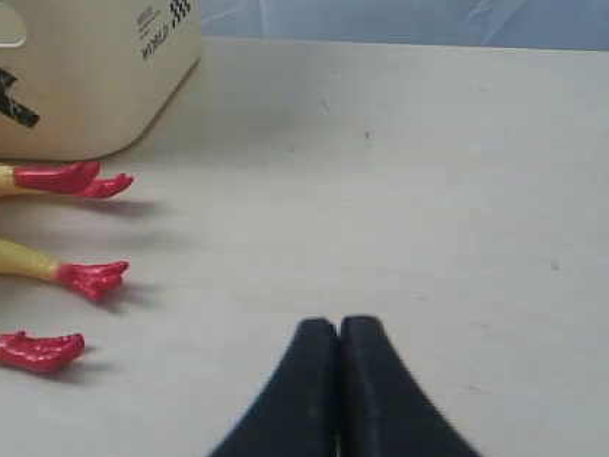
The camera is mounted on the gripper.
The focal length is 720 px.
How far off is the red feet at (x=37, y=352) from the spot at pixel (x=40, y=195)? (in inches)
6.2
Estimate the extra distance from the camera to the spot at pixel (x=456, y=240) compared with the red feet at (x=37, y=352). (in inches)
2.6
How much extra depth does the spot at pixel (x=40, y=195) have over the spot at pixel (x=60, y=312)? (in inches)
3.5
